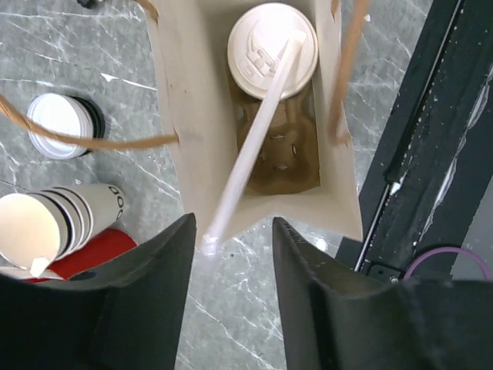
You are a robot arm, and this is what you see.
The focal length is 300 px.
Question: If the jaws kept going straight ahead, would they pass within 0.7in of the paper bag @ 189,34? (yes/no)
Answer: No

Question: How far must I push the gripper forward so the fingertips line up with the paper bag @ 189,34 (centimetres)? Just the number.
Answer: 16.9

